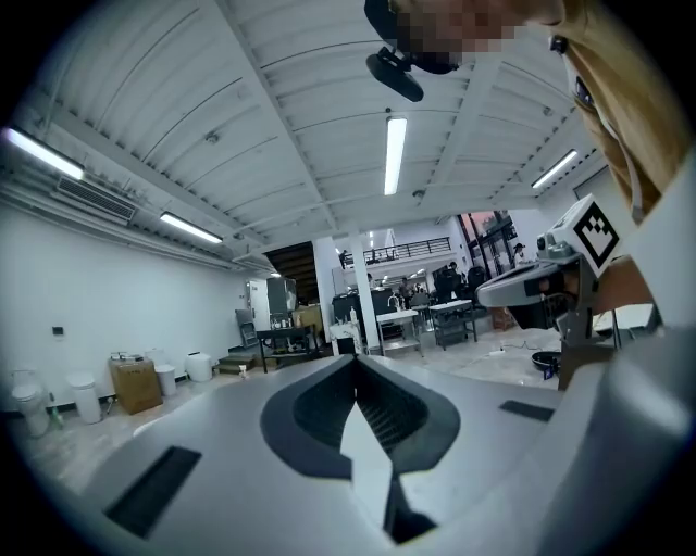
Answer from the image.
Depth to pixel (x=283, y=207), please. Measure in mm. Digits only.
2550
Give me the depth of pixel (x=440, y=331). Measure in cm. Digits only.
278.5
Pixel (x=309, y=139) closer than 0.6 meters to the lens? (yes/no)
No.
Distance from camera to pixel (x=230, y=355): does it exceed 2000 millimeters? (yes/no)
Yes.
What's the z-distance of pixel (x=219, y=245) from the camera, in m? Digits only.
3.099
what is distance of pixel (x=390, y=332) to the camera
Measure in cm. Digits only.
311.9
